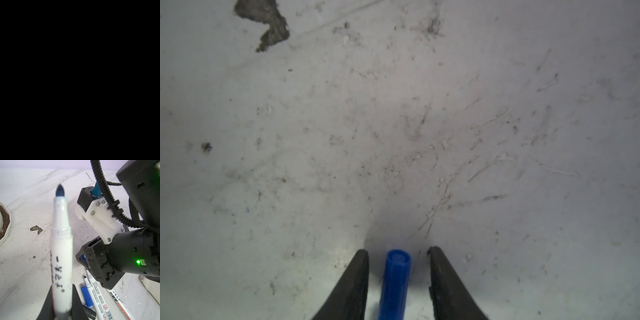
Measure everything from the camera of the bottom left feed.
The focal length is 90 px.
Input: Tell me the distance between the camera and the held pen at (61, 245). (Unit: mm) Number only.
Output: 51
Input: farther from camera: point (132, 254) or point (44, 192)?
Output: point (44, 192)
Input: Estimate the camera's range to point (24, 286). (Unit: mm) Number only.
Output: 165
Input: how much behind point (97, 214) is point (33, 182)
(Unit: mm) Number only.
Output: 142
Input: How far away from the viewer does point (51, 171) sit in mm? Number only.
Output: 365
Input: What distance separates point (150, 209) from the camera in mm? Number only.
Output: 85
